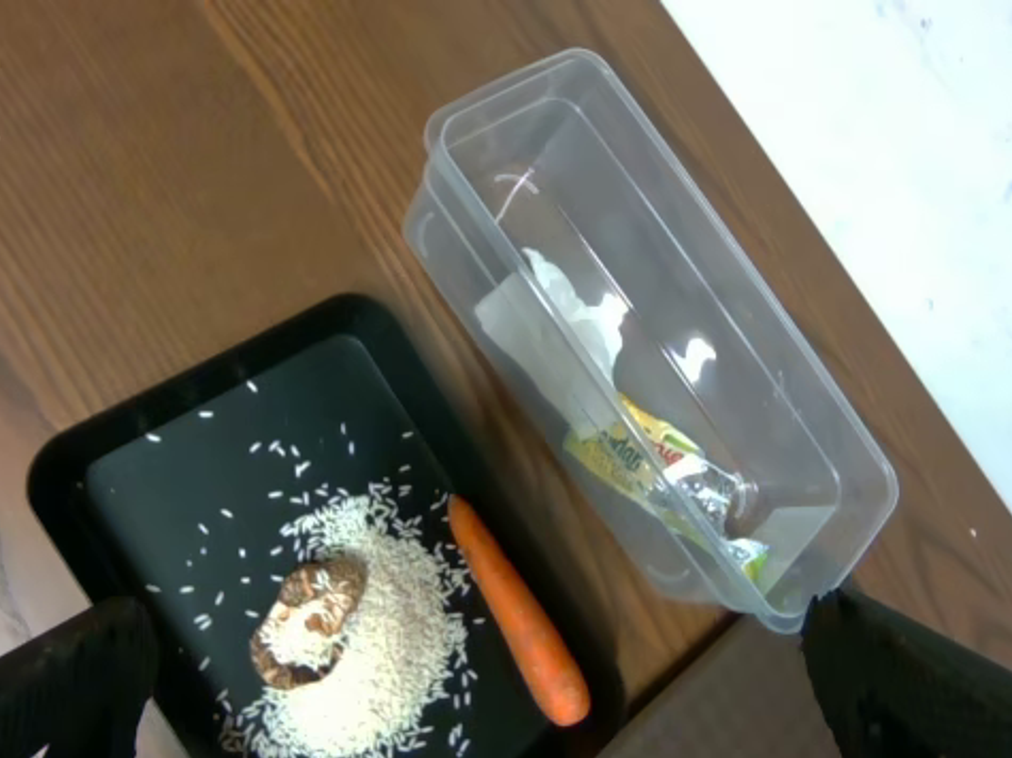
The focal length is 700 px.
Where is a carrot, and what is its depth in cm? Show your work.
Pixel: (550, 671)
Opposite edges: (463, 501), (576, 723)
Span in the image = sqrt((576 - 463)^2 + (723 - 501)^2) = 249 px
Real span ≈ 13.1 cm
Distance from the camera = focal length * real span / span in the image = 700 * 13.1 / 249 = 36.8 cm
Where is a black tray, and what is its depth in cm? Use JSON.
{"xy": [124, 488], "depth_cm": 34.0}
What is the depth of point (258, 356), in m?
0.374
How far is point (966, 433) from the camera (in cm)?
57.5
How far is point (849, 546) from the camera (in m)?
0.385
